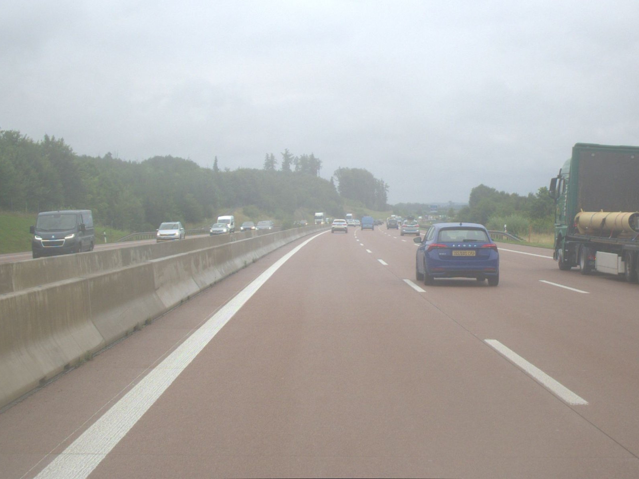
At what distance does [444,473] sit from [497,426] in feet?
6.18

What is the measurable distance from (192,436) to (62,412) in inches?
60.5

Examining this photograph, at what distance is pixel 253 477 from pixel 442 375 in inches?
224

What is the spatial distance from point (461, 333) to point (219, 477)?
35.0 feet

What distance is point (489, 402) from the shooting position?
11585 millimetres

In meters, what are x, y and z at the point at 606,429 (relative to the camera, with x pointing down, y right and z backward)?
(1.39, 2.11, -10.06)

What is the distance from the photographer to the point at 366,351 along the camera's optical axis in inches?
633

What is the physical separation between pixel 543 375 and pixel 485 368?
710mm

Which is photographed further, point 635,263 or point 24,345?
point 635,263

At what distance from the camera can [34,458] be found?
8.69 meters

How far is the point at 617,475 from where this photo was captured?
8177 millimetres

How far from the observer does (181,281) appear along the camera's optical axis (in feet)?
78.5

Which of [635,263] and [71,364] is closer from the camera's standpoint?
[71,364]

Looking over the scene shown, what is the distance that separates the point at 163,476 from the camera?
8232 millimetres

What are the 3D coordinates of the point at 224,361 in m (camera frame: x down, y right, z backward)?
(1.29, -1.02, -14.69)

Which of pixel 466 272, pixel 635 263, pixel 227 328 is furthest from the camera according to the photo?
pixel 635 263

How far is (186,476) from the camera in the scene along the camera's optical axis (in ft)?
27.0

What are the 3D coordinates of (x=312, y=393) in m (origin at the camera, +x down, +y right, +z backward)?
(1.34, -0.06, -12.04)

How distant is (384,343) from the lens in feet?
55.4

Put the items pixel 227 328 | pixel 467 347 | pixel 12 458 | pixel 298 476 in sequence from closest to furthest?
pixel 298 476 < pixel 12 458 < pixel 467 347 < pixel 227 328

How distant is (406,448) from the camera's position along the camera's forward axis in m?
9.16

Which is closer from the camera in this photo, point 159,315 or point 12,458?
point 12,458

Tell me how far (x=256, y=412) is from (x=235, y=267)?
23848 mm
